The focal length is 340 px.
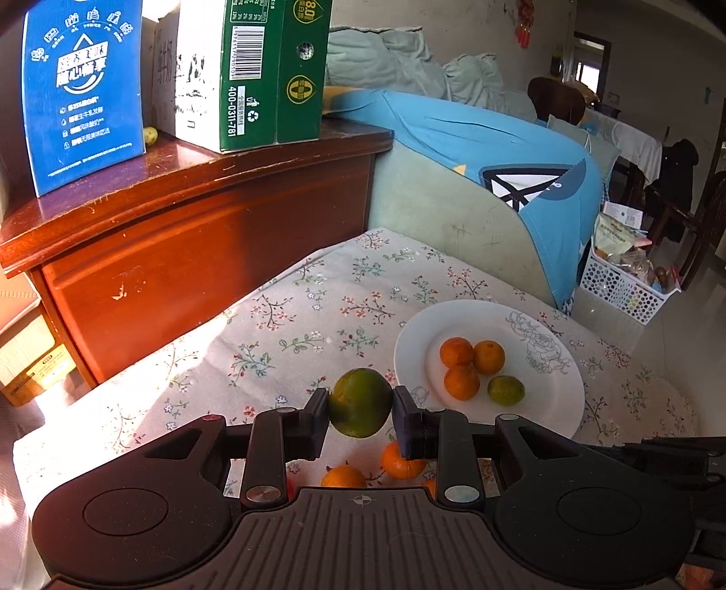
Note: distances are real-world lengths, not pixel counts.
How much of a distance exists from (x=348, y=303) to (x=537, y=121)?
1825 mm

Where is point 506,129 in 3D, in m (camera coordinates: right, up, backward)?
(0.175, 0.227, -0.346)

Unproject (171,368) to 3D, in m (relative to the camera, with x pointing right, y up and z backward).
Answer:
(-0.185, -0.053, -0.287)

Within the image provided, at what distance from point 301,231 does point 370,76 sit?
1.435ft

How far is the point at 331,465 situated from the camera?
0.24 metres

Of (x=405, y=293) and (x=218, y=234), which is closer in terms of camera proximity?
(x=218, y=234)

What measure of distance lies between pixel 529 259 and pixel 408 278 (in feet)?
0.54

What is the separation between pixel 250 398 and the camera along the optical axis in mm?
278

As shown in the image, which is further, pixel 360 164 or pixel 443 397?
pixel 360 164

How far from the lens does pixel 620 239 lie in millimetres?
936

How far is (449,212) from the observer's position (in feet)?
1.48

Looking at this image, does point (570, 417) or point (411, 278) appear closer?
point (570, 417)

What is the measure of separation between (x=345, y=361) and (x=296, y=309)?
0.296 ft

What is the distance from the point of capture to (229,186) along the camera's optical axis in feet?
0.98

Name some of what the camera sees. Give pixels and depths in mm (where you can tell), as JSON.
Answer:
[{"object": "green carton", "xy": [253, 73], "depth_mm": 233}, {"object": "white basket", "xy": [621, 291], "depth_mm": 1006}, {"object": "white plate", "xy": [558, 409], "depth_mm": 282}, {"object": "blue carton", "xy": [85, 91]}, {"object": "small green fruit", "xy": [506, 390], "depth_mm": 278}, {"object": "red-brown wooden cabinet", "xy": [190, 236], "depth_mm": 291}]

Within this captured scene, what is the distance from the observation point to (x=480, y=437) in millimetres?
94

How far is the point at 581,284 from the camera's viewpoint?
3.735 feet

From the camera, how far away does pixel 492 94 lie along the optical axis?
994 mm
